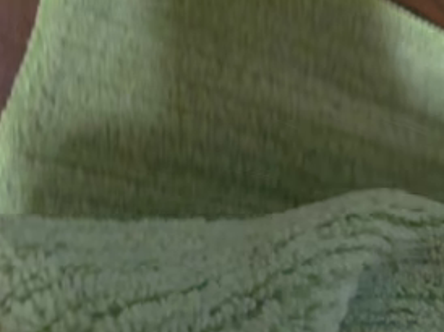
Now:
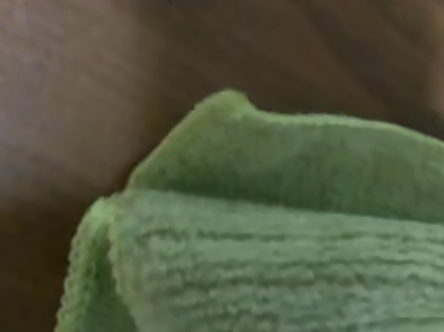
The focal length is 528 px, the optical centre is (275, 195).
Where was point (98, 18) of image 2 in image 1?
out of view
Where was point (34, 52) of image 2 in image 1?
out of view
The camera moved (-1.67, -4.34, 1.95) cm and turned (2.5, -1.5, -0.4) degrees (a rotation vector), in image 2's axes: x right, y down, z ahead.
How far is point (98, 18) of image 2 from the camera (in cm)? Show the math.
In image 1: out of view, so can't triangulate
Depth by eye: about 10.6 cm
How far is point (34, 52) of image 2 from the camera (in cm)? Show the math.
In image 1: out of view, so can't triangulate
Depth by eye: about 10.1 cm
